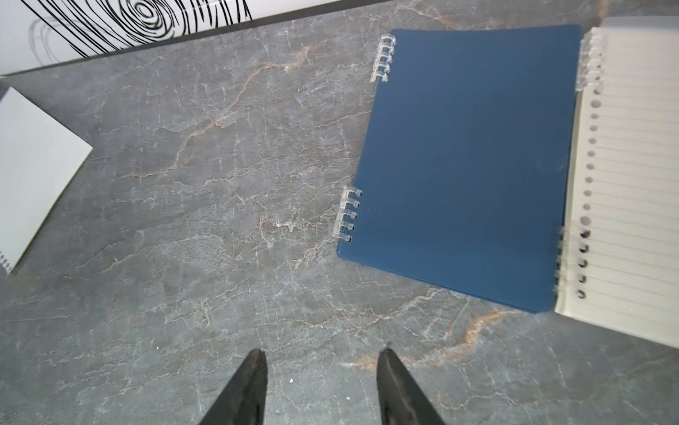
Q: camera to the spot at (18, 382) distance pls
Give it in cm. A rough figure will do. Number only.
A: 26
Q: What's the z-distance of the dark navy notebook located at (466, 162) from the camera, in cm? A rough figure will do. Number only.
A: 22
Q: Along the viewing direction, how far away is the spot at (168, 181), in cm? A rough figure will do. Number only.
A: 28
